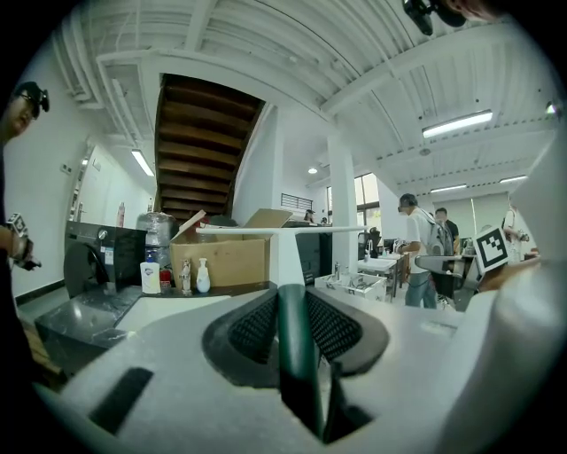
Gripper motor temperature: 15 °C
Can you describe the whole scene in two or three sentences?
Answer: A wide, round-edged view looks past a gripper holding a dark green rod-like object in a bright white indoor workspace. A cardboard box and some bottles sit on a dark counter, with a wooden staircase rising behind them. Several people stand around the room, and a black-and-white square marker is visible on the right.
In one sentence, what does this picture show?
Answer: It shows a fisheye view from a gripper with a dark green object between its fingers, in a white room with people, a cardboard box and a staircase.
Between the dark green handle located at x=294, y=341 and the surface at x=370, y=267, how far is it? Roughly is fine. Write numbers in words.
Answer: one hundred ninety-one centimetres
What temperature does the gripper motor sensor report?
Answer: 15 °C
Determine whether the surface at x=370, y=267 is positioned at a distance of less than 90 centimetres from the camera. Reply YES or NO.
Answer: NO
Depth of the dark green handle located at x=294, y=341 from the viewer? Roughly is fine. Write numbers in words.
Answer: seven centimetres
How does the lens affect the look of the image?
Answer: The fisheye lens bends straight lines and leaves the corners dark.
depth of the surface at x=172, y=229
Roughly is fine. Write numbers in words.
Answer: one hundred forty-two centimetres
